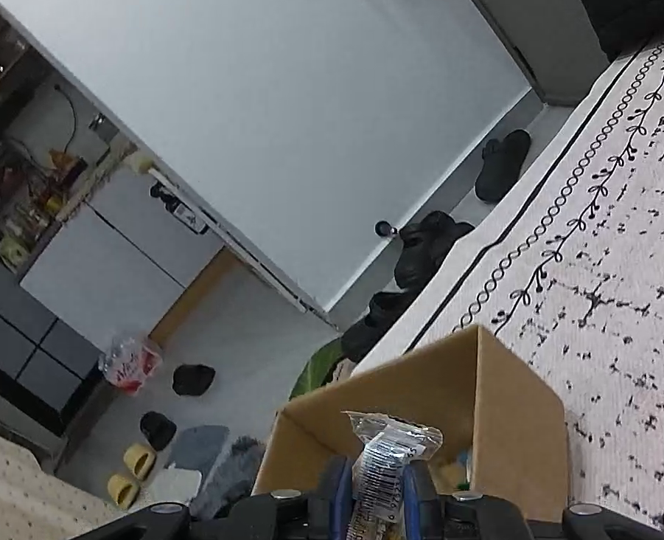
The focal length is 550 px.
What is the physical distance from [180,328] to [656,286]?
2.270m

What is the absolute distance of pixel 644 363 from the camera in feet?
0.861

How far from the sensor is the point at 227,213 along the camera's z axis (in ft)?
4.233

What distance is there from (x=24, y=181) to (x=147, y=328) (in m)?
1.021

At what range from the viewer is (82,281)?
90.09 inches

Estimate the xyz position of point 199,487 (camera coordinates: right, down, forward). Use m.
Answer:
(-0.373, 0.582, 1.392)

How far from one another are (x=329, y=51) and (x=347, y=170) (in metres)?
0.305

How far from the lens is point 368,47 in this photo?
4.323ft

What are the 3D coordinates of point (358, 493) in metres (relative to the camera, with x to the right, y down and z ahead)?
(0.006, 0.055, 0.128)

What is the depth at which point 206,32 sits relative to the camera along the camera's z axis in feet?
3.867

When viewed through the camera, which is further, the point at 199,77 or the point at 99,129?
the point at 99,129

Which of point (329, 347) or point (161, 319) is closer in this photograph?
point (329, 347)

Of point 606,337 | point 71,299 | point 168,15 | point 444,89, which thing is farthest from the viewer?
point 71,299

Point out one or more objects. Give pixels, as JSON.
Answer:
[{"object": "clear-wrapped snack packet", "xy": [382, 479]}]

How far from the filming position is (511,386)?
0.779 ft

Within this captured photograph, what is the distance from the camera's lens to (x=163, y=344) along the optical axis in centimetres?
239.7

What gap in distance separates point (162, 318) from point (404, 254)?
1.511 metres

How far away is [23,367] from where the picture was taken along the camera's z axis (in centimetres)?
267.6
